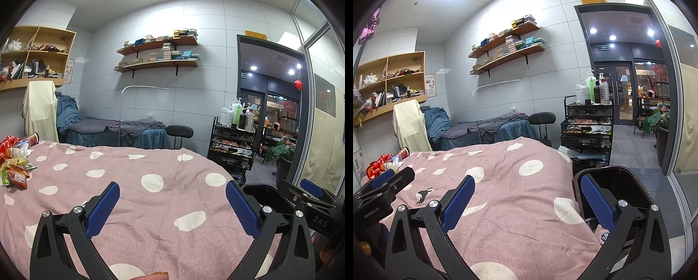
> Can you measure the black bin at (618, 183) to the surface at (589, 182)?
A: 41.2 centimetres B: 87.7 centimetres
A
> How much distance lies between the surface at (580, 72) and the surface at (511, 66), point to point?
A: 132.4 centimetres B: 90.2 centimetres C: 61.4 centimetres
B
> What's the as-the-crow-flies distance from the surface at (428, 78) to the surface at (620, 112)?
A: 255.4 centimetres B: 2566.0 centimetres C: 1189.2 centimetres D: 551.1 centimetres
D
